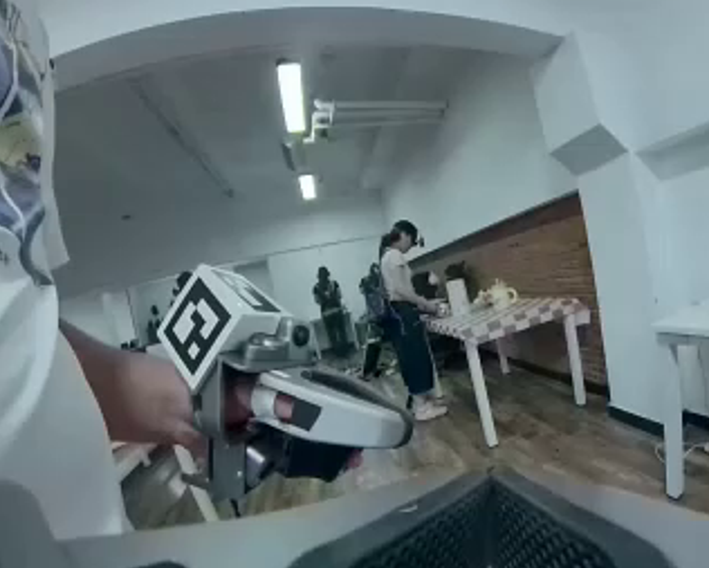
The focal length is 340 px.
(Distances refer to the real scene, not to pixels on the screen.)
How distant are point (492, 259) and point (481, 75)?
6.088ft

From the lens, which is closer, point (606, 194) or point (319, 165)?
point (606, 194)

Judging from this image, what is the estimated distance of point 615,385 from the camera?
61.35 inches

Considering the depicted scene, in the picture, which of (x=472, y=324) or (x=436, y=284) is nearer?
(x=472, y=324)

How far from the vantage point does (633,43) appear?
106.0 centimetres

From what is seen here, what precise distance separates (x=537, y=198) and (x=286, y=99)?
2602mm

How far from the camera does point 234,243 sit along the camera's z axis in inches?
258.95

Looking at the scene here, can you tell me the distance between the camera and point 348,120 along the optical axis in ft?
12.130

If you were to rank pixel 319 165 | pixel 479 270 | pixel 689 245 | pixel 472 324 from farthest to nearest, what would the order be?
pixel 319 165
pixel 479 270
pixel 472 324
pixel 689 245

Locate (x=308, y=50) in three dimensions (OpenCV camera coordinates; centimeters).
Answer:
(-53.6, -201.4, 283.5)

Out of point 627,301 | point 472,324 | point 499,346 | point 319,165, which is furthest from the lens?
point 319,165

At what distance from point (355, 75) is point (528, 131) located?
2065mm

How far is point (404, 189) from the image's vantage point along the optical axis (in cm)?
572.1

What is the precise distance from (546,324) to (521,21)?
2254mm

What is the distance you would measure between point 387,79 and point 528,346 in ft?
10.583

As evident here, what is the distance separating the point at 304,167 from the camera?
17.633ft

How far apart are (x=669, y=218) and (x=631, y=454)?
4.258ft

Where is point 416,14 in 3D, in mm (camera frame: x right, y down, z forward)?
(179, -1235, 1346)

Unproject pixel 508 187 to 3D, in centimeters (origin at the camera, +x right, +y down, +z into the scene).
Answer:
(123.8, -84.2, 259.7)

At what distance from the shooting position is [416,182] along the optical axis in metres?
5.125

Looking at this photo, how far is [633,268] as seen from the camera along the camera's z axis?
1314mm

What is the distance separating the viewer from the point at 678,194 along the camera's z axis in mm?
1106

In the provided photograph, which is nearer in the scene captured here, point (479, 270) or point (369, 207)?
point (479, 270)
